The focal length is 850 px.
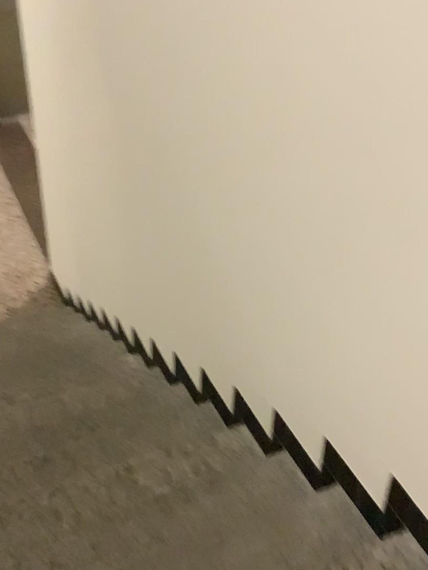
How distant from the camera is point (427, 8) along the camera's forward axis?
5.35 ft

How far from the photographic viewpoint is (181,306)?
11.1 feet

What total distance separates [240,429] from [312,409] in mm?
571

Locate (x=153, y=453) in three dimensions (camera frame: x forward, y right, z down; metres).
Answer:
(3.03, -0.22, 0.61)

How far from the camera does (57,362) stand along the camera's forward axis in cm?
438

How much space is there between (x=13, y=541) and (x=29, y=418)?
112 cm

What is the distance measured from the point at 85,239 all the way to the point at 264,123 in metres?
2.43

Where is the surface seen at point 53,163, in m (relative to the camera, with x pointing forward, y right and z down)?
(4.98, -0.94, -0.71)

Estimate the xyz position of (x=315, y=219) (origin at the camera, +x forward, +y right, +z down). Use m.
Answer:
(2.23, 0.27, -0.17)

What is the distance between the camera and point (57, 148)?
4.79m

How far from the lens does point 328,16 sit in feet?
6.43

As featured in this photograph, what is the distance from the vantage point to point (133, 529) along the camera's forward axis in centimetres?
249

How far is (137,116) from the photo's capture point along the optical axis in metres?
3.35

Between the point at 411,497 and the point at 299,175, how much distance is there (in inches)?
34.3

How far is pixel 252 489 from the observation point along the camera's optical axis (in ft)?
8.62

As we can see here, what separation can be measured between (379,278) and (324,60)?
53 centimetres

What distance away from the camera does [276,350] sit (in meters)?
2.65
